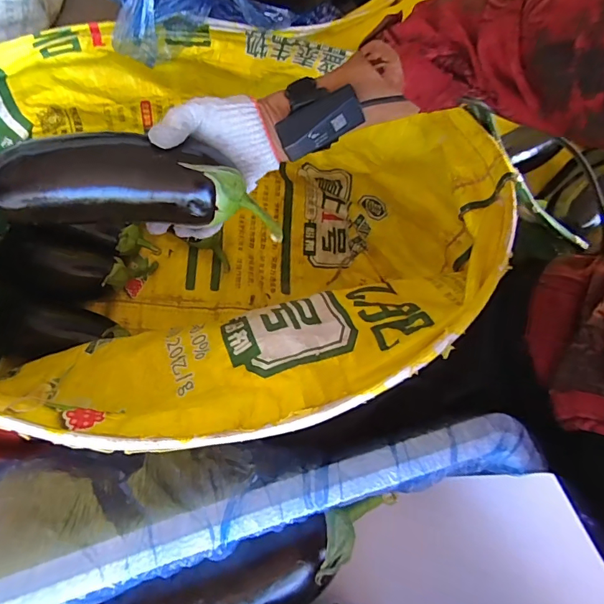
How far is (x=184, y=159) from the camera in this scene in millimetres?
333

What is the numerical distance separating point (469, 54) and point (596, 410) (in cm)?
26.6

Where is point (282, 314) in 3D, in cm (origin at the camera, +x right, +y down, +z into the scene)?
(-2.1, 0.8, 38.5)

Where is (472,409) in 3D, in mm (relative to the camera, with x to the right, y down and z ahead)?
(132, 82, 384)

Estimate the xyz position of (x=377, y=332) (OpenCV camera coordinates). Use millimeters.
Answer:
(58, 22, 371)

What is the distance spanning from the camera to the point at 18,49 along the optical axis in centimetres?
44.4

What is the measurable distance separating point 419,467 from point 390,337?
0.306 feet

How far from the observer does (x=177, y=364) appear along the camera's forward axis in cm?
38.4

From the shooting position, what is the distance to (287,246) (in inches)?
27.10

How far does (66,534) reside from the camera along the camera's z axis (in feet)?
0.998

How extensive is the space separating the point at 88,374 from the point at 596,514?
476 millimetres

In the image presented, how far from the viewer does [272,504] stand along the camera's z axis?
12.44 inches

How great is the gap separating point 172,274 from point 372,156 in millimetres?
350

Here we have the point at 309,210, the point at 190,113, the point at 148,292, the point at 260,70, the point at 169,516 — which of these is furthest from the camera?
the point at 309,210

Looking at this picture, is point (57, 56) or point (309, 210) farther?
point (309, 210)

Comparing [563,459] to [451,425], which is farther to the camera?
[563,459]

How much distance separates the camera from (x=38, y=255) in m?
0.549

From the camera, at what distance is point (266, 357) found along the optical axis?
13.80 inches

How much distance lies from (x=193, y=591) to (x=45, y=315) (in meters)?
0.391

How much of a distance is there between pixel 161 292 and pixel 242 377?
35.6 centimetres

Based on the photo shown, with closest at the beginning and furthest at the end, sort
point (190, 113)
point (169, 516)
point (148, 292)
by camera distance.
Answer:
point (169, 516), point (190, 113), point (148, 292)

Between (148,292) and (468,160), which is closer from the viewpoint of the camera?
(468,160)

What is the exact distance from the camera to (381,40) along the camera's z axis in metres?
0.340
